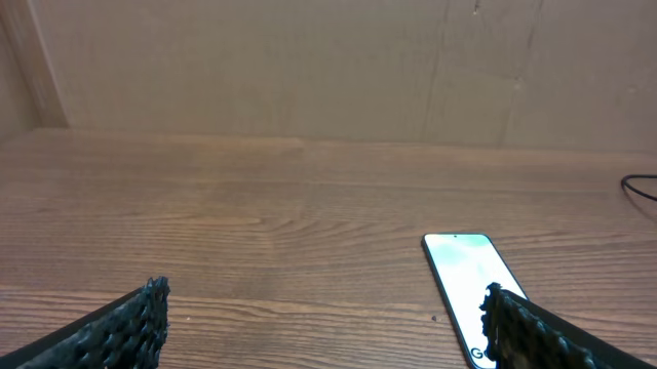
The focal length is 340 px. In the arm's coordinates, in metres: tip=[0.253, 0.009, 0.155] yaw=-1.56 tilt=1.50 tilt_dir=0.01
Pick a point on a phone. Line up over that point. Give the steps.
Phone: pixel (468, 265)
Spot straight below the gripper: below the image
Gap right in the image ≈ 0.147 m
Gap up in the image ≈ 0.181 m
Image right, in the arm's axes = (cos(yaw), sin(yaw)) = (cos(-1.56), sin(-1.56)) = (0.011, -1.000)
Image up, in the arm's axes = (-sin(yaw), cos(yaw)) = (1.000, 0.011)
Move = gap right * image right + gap up * image up = 0.147 * (0.011, -1.000) + 0.181 * (1.000, 0.011) = (0.183, -0.145) m
Goal = tip + move = (0.253, 0.009) + (0.183, -0.145) = (0.436, -0.136) m
Length of the move = sqrt(0.183^2 + (-0.145)^2) = 0.233 m
Lined up to begin with (within 0.02 m)? 0.233 >= 0.02, so no
